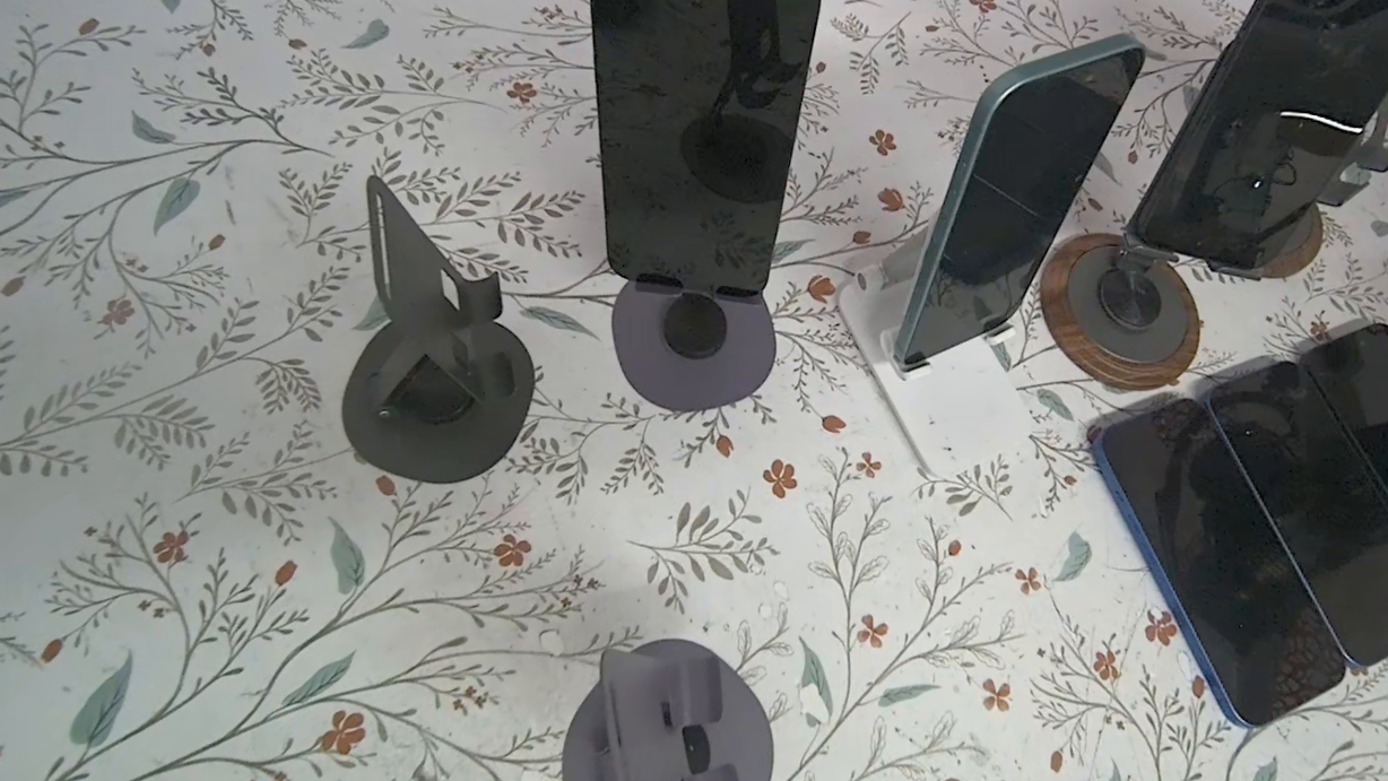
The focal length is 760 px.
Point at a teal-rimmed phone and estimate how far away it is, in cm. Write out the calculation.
Pixel: (1020, 205)
Endpoints: (914, 369), (1080, 47)
Apparent size = √((1080 − 914)² + (369 − 47)²) = 362 px
Physical size ≈ 15.0 cm
Depth = focal length × physical size ÷ apparent size = 760 × 15.0 ÷ 362 = 31.5 cm
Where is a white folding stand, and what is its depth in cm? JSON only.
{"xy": [950, 391], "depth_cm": 39.4}
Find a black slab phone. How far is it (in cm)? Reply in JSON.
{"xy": [703, 111], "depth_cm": 26.5}
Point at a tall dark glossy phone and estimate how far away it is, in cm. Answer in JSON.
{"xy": [1300, 75], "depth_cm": 32.3}
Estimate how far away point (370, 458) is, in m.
0.34
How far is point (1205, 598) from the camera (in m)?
0.37
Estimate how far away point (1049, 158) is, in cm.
28.7
